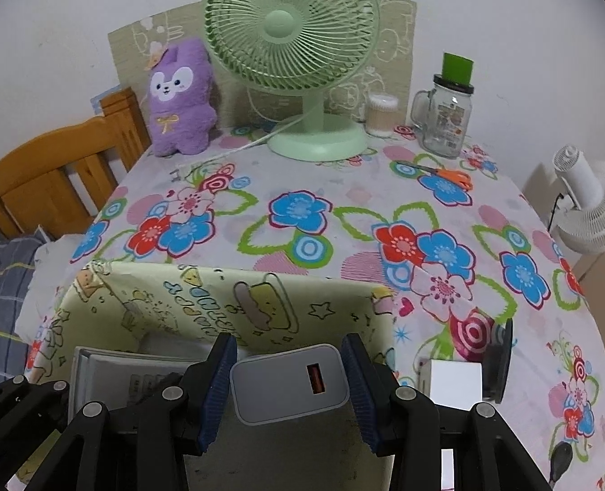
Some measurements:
- What depth does the camera see the small white block seen at (455, 379) at? [cm]
- 16.3cm
- Of the green desk fan seen at (291, 40) and pixel (245, 334), is the latter farther from the camera?
- no
- Is pixel (281, 269) more distant from the camera than 11cm?
- yes
- Is the dark round disc seen at (502, 358) in excess of 30cm from the lens?
- no
- How far is pixel (216, 316) from me, looking through this camera? [cm]
- 16.5cm
